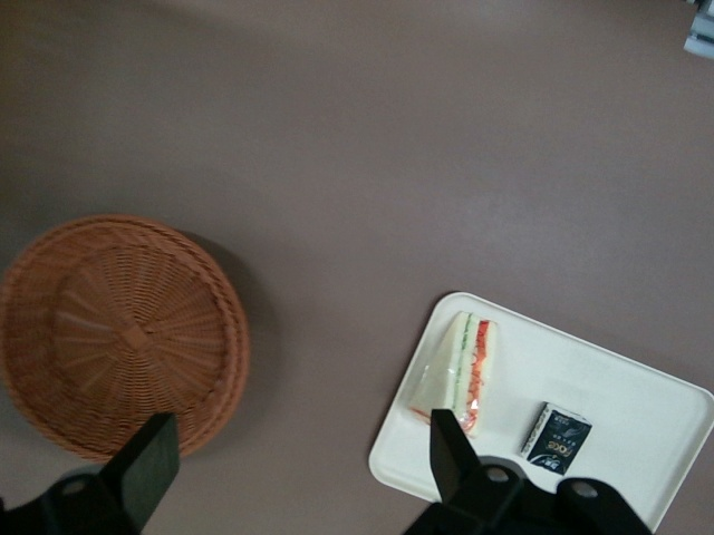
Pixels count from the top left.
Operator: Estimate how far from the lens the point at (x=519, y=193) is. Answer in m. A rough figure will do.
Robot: roughly 0.51 m
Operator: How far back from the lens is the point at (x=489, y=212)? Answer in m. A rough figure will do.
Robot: roughly 0.51 m
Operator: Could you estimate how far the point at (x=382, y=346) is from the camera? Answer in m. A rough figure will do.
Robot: roughly 0.54 m
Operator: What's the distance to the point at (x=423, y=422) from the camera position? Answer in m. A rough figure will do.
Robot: roughly 0.55 m
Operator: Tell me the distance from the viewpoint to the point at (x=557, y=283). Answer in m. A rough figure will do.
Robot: roughly 0.52 m
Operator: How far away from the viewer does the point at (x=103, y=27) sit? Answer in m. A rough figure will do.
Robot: roughly 0.49 m
